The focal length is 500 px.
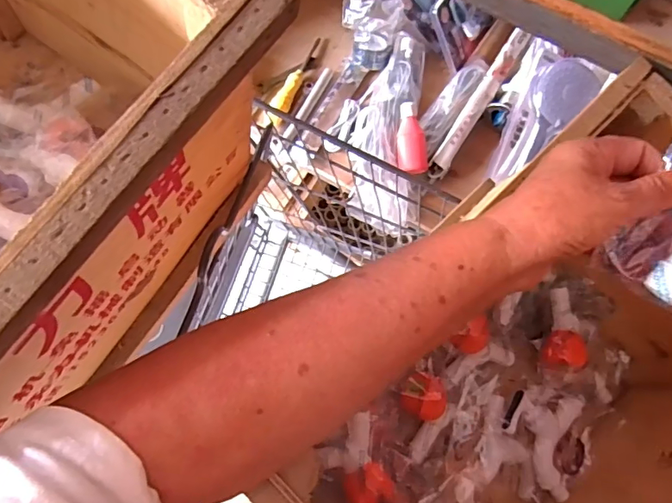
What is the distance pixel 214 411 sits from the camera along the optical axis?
20.4 centimetres

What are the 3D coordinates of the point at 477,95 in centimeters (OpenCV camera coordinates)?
(24.4, -26.9, 85.8)

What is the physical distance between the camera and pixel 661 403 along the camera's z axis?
0.527 m

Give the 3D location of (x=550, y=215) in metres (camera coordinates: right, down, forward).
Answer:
(0.106, -0.018, 0.246)

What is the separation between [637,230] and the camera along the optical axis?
11.33 inches

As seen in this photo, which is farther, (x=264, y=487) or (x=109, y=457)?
(x=264, y=487)

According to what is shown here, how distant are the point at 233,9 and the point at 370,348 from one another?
0.168m

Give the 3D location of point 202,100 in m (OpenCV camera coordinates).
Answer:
(-0.059, -0.067, 0.219)

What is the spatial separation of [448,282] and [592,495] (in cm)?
39.2

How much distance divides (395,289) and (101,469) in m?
0.140

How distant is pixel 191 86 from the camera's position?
0.218 meters

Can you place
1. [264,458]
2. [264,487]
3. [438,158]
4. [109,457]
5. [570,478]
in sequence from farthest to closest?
[438,158]
[570,478]
[264,487]
[264,458]
[109,457]

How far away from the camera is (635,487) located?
46.2cm

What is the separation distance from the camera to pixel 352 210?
77.9 centimetres

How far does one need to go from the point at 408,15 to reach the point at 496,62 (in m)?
0.188

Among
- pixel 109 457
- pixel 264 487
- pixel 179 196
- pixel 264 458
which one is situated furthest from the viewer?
pixel 179 196

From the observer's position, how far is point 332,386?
0.723 ft

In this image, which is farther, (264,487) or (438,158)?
(438,158)

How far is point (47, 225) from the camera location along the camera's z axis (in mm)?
193

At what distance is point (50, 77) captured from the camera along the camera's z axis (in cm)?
42.6

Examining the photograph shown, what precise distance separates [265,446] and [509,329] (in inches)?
15.09

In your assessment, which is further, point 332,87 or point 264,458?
point 332,87

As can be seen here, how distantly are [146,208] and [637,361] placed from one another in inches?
21.99
